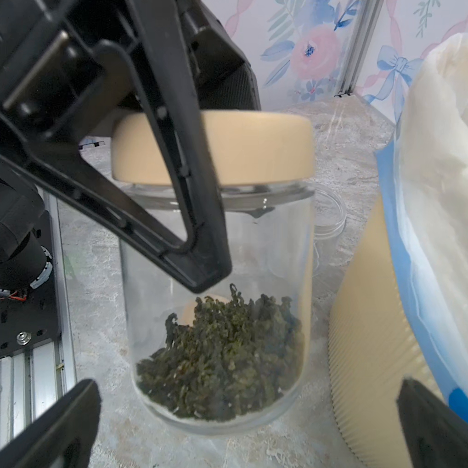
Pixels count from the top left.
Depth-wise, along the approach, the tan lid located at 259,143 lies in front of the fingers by 4 centimetres.
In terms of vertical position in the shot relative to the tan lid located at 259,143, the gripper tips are further down.
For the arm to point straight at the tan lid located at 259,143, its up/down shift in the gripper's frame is 6 centimetres up.
